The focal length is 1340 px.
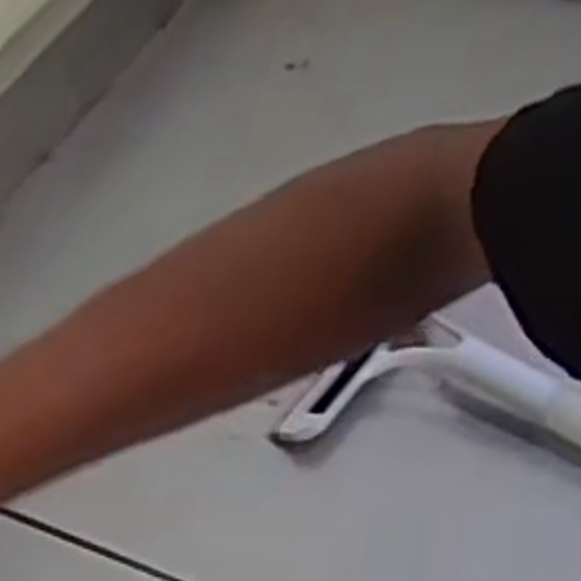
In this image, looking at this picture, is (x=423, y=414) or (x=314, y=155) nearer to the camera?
(x=423, y=414)

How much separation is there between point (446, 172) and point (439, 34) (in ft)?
2.559

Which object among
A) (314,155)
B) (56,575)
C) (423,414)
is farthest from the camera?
(314,155)

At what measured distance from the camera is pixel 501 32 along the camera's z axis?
127.7 cm

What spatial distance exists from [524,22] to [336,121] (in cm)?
20.4

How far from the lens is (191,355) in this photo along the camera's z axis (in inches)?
18.97

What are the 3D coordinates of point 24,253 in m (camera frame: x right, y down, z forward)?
(-0.214, -0.030, 1.074)

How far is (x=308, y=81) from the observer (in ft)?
4.023

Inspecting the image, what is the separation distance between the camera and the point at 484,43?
1.273 meters

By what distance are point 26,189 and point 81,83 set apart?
0.096 meters

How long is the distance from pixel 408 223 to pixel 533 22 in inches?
32.53

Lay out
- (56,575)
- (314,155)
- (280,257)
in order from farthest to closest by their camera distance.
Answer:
1. (314,155)
2. (56,575)
3. (280,257)

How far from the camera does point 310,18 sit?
1.228m

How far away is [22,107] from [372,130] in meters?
0.392

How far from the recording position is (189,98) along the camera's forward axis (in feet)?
3.821

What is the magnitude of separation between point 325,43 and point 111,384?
803 mm

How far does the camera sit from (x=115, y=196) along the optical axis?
1.137 m

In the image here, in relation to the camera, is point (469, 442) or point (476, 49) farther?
point (476, 49)

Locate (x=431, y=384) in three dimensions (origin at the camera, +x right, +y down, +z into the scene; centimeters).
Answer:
(9.6, 6.4, 91.5)

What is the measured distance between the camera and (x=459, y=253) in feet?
1.691

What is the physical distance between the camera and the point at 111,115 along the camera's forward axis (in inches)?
43.69

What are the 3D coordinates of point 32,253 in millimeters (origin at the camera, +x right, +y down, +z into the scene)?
(-209, -30, 1080)
